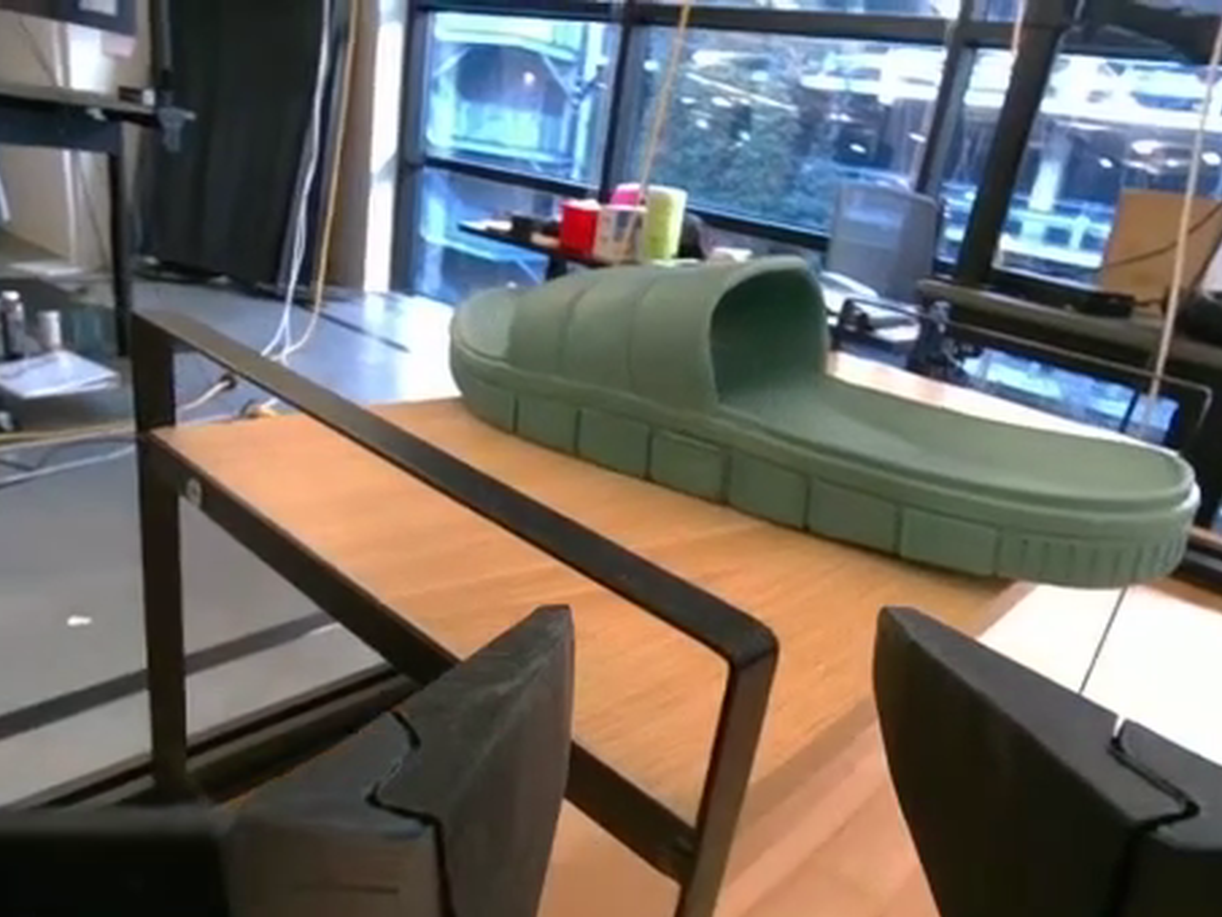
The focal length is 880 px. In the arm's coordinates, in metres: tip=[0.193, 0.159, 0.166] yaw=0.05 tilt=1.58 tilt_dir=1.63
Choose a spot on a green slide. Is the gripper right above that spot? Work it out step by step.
Green slide: at (643, 365)
Spot straight below the gripper: (722, 669)
Gap right in the image ≈ -0.014 m
Gap up in the image ≈ 0.133 m
Image right, in the arm's axes = (cos(yaw), sin(yaw)) = (cos(0.05), sin(0.05)) = (0.999, 0.050)
Image up, in the arm's axes = (-sin(yaw), cos(yaw)) = (-0.050, 0.999)
Move = gap right · image right + gap up · image up = -0.014 · (0.999, 0.050) + 0.133 · (-0.050, 0.999) = (-0.021, 0.132) m
Target = tip + move = (0.193, 0.159) + (-0.021, 0.132) = (0.172, 0.291) m
Length of the move = √((-0.021)² + 0.132²) = 0.134 m
Lined up (within 0.02 m)? 0.134 ≥ 0.02, so no
